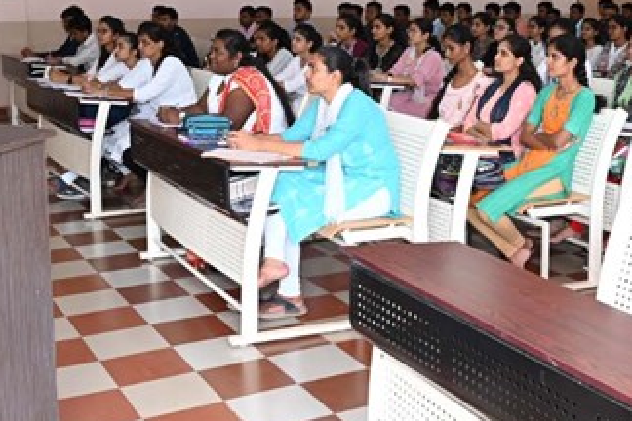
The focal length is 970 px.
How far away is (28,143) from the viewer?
2696 mm

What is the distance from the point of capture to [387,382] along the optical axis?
8.56 ft

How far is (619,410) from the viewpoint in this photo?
5.59 feet

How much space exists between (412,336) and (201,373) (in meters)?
1.44

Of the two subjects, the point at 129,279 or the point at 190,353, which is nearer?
the point at 190,353

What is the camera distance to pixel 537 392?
1.92 meters

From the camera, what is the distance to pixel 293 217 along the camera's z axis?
13.1 ft

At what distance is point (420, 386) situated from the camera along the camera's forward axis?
246 centimetres

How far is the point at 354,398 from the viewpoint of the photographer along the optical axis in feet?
11.0

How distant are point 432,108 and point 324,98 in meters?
2.53

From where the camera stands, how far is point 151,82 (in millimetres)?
5976

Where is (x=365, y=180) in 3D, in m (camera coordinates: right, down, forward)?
(0.20, -0.12, 3.94)

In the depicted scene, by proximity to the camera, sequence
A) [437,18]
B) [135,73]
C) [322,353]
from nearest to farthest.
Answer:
[322,353] < [135,73] < [437,18]

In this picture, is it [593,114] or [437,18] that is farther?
[437,18]

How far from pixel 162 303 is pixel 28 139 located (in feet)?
5.87

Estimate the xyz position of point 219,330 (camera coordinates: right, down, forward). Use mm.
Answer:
(-389, 486, 4034)

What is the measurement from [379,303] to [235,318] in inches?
68.5

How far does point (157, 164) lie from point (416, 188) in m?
1.30

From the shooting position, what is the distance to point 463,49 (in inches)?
229

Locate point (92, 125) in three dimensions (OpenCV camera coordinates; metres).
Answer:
(-1.37, -0.53, 6.06)

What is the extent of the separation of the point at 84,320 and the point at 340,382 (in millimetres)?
1286

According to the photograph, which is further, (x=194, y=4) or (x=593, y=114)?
(x=194, y=4)

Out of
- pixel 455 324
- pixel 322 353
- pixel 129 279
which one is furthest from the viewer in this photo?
pixel 129 279
